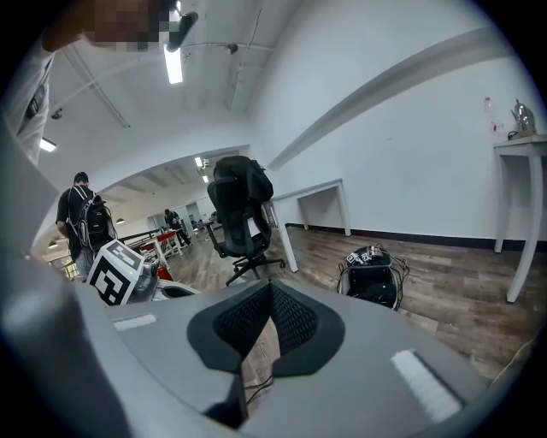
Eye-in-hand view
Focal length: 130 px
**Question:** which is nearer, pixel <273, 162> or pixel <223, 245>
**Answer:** Between pixel <273, 162> and pixel <223, 245>, the one more in the foreground is pixel <223, 245>.

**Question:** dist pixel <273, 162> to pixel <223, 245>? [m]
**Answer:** Taking depth into account, pixel <273, 162> and pixel <223, 245> are 2.03 m apart.

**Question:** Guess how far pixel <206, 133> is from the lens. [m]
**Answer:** The depth of pixel <206, 133> is 2.36 m.

